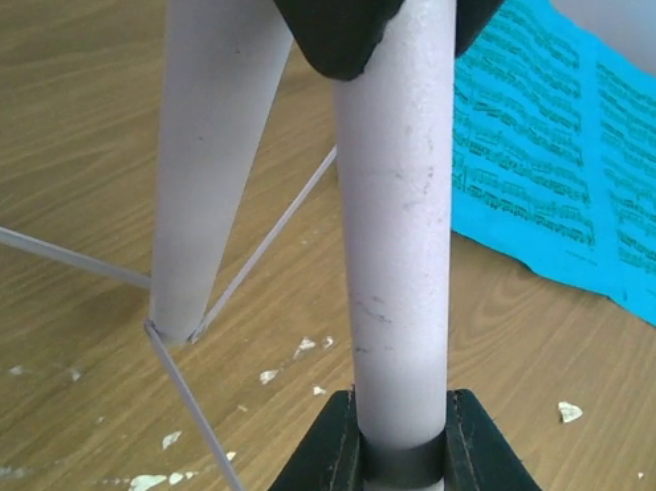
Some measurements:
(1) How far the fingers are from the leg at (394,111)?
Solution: Around 6.1 centimetres
